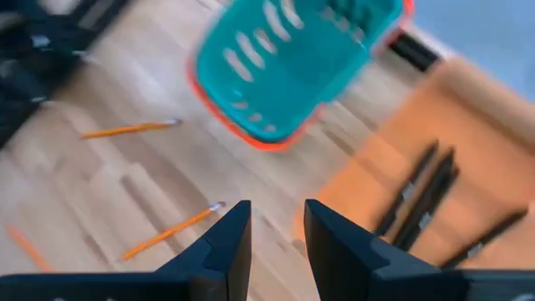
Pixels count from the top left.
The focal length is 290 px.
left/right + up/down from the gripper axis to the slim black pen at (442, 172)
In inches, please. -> The gripper should go 8.4 in to the right and 2.9 in down.
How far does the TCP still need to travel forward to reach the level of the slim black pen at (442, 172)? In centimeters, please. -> 22.0 cm forward.
